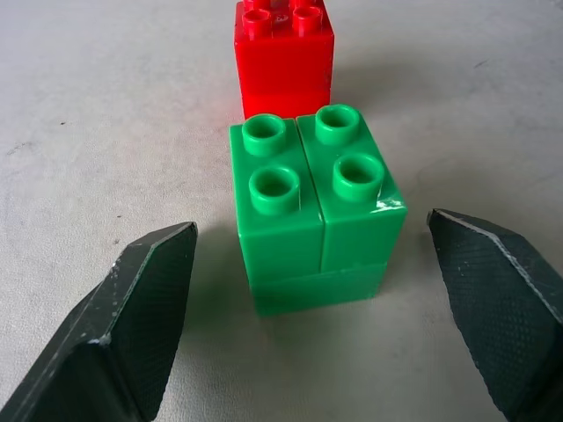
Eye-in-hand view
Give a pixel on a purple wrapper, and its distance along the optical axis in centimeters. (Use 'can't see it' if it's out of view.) can't see it
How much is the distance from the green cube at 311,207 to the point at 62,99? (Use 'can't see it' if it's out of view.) 13.9 cm
